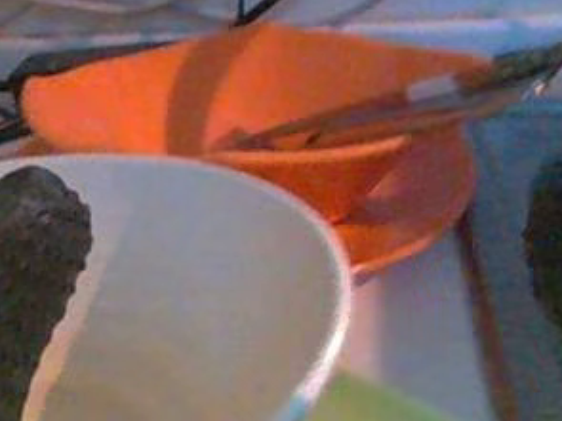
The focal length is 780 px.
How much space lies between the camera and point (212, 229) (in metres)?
0.219

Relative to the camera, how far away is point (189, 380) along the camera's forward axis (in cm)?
21.5

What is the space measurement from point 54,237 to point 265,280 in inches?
4.20

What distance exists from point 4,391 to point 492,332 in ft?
0.762

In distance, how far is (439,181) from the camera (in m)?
0.367

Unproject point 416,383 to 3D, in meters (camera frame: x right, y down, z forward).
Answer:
(0.044, 0.056, 0.262)

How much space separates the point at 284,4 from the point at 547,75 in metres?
0.286

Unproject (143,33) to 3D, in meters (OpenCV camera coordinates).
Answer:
(-0.097, -0.125, 0.537)

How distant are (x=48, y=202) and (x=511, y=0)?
0.473m

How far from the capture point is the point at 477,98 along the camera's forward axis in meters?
0.291

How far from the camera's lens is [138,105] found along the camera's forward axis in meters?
0.398

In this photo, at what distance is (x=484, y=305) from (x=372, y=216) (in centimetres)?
6.9

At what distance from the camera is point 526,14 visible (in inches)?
20.18

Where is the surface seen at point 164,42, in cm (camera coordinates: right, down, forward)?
(-8.1, -11.6, 52.8)

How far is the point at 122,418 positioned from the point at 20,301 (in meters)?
0.155

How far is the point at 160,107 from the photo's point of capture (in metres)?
0.405

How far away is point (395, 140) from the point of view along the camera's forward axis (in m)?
0.296

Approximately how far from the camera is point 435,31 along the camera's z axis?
0.518m
